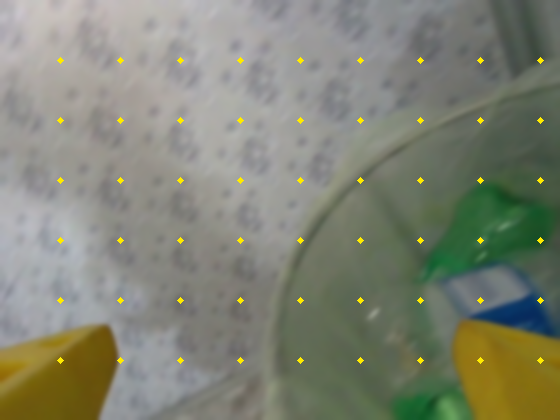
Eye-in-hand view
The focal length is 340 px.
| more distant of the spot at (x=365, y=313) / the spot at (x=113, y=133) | the spot at (x=113, y=133) |
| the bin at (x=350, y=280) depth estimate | 25.6 centimeters |
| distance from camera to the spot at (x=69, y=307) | 51.0 centimeters |
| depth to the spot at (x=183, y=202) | 44.2 centimeters |
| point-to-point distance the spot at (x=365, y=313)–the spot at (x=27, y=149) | 41.1 centimeters |
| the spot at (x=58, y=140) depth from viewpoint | 39.1 centimeters |
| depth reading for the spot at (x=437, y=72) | 38.7 centimeters |
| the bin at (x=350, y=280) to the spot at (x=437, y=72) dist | 27.8 centimeters |
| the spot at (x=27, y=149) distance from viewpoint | 39.3 centimeters |
